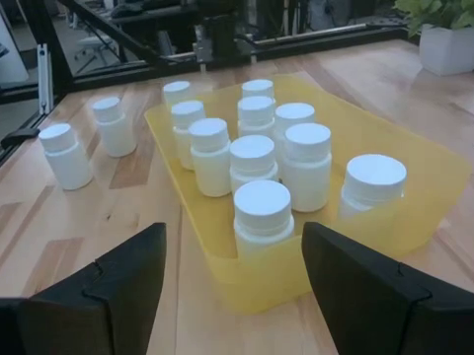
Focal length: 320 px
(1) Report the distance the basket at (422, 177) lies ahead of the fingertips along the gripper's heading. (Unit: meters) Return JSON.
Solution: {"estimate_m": 0.129}
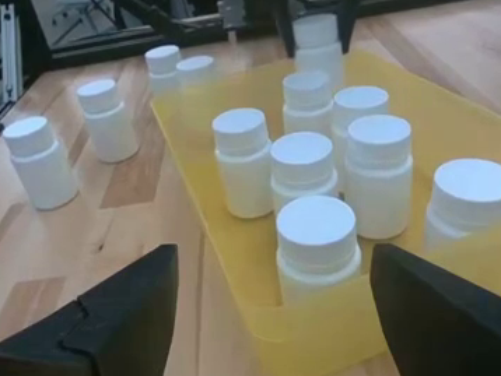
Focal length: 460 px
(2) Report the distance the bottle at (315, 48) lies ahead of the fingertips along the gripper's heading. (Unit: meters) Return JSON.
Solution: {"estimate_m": 0.274}
